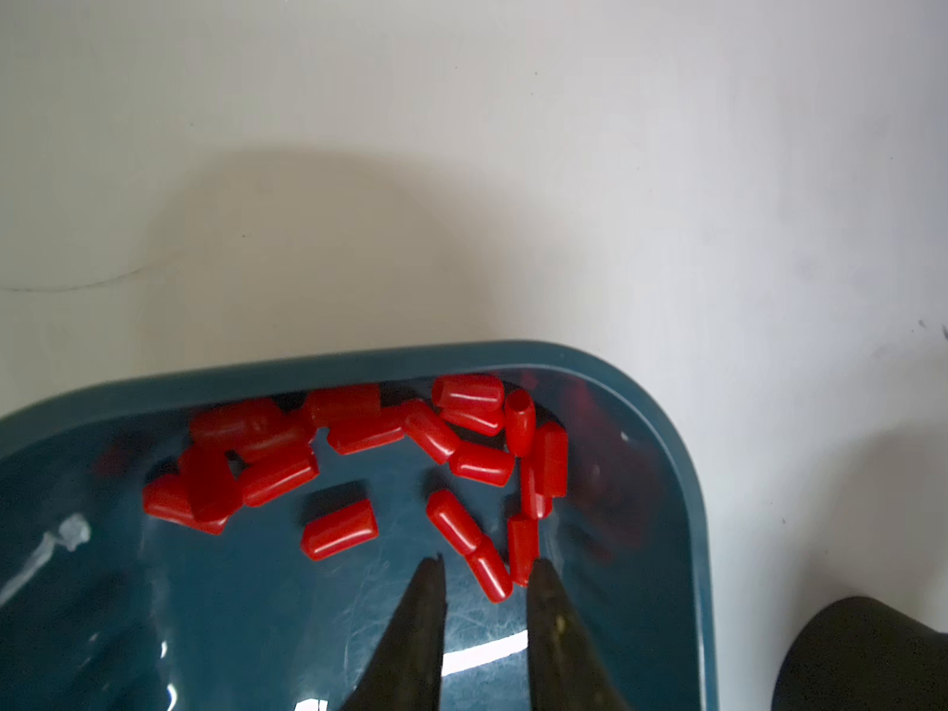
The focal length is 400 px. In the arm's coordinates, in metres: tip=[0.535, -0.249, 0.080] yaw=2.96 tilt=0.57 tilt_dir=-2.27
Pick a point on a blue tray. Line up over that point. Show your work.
Blue tray: at (87, 605)
Where the gripper would land: (448, 509)
Error right in the picture ~ -0.099 m
Error up in the picture ~ -0.012 m
Picture right, in the arm's axes = (cos(yaw), sin(yaw)) = (cos(2.96), sin(2.96)) = (-0.984, 0.181)
Picture up, in the arm's axes = (-sin(yaw), cos(yaw)) = (-0.181, -0.984)
Move = error right * picture right + error up * picture up = -0.099 * (-0.984, 0.181) + (-0.012) * (-0.181, -0.984) = (0.100, -0.006) m
Target = tip + move = (0.535, -0.249) + (0.100, -0.006) = (0.635, -0.255) m
Distance to move = sqrt(0.100**2 + (-0.006)**2) = 0.100 m
Lined up already (within 0.02 m)? 0.100 >= 0.02, so no
